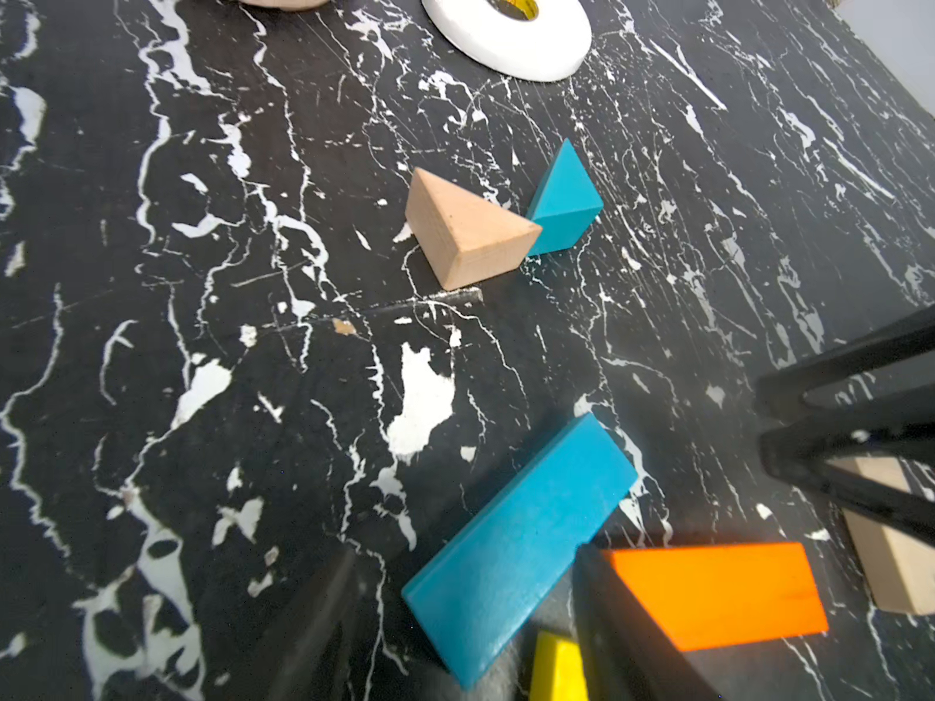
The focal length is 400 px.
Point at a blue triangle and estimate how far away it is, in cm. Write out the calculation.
Pixel: (566, 203)
Opposite edges: (537, 190), (591, 222)
Apparent span = sqrt((591 - 537)**2 + (222 - 190)**2) = 63 px
True span ~ 2.9 cm
Depth = focal length * true span / apparent span = 400 * 2.9 / 63 = 18.4 cm
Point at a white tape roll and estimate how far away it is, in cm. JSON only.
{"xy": [535, 50], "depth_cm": 24.7}
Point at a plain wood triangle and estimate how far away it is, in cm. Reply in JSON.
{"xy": [480, 223], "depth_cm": 15.5}
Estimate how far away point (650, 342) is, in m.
0.20
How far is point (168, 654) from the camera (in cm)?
10.6
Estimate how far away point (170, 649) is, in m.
0.11
